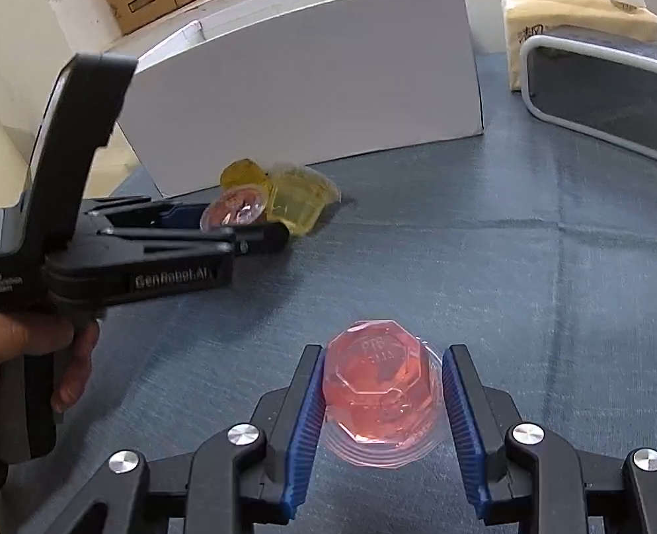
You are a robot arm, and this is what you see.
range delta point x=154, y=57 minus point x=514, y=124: 2.9 inches
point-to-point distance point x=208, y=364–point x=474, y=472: 6.6 inches
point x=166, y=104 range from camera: 11.1 inches
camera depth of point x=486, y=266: 7.6 inches
